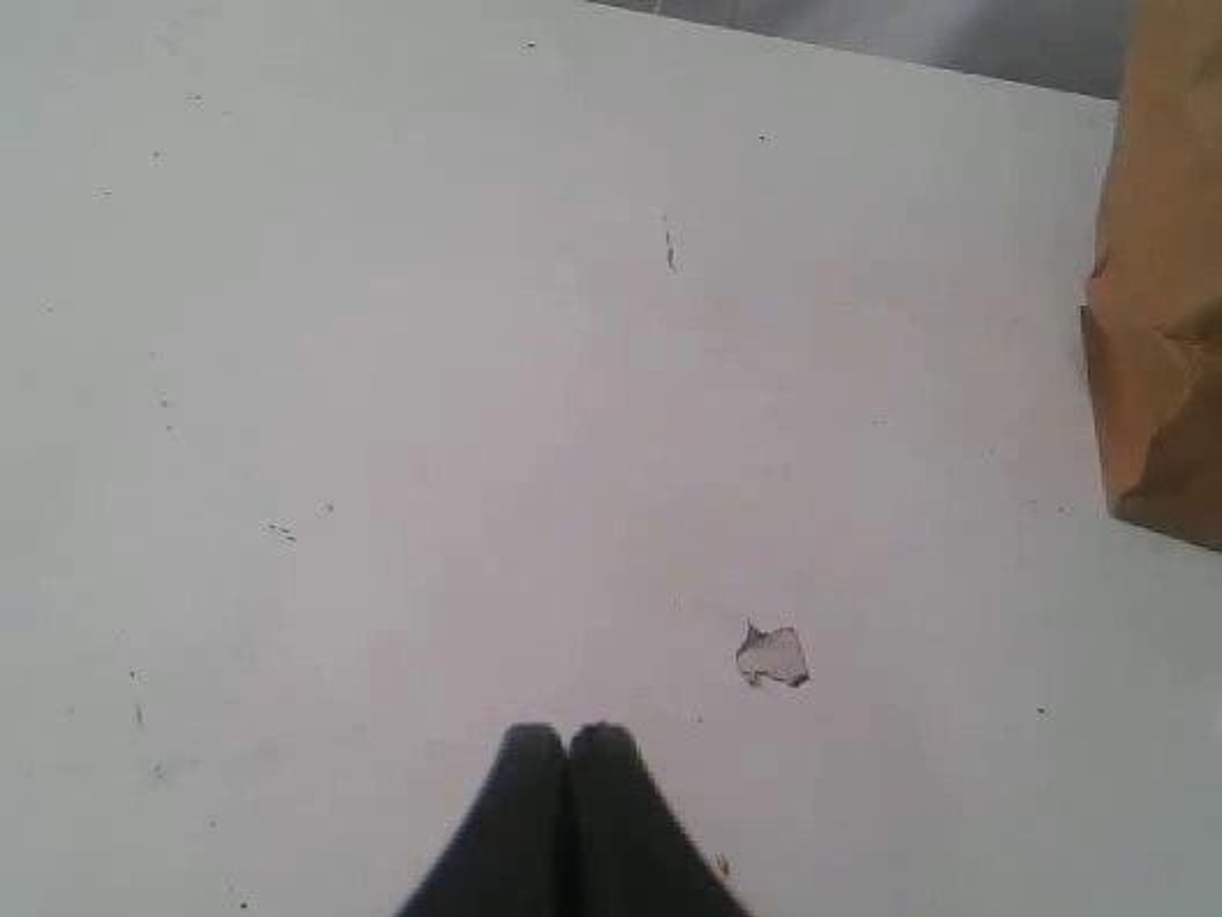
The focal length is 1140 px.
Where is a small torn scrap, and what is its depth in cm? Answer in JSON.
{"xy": [769, 654], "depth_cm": 31.9}
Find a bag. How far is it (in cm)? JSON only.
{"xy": [1190, 318], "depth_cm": 36.2}
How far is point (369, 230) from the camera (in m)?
0.44
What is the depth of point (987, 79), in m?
0.68
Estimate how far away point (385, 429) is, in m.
0.36
